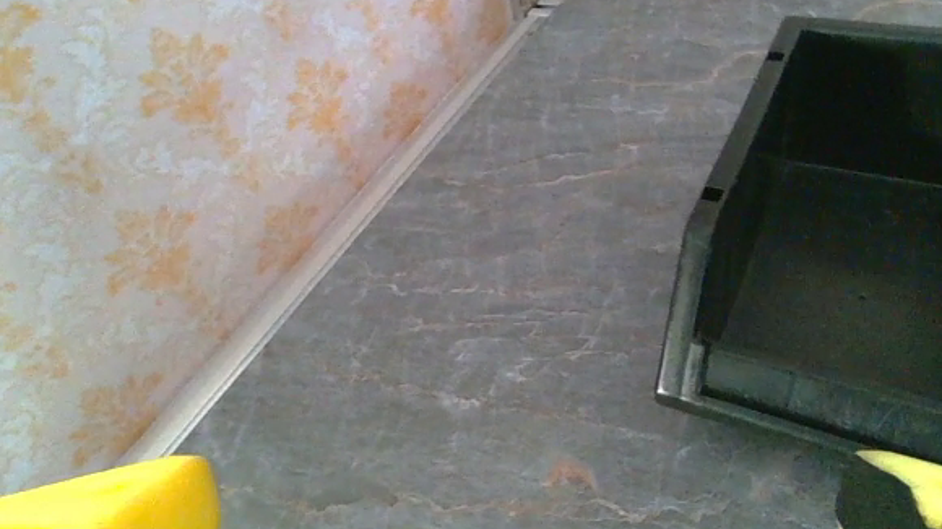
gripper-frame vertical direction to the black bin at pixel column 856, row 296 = down
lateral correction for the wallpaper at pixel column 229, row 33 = left
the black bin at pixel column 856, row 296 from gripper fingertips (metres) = 0.23
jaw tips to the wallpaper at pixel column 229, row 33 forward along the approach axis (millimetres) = 299
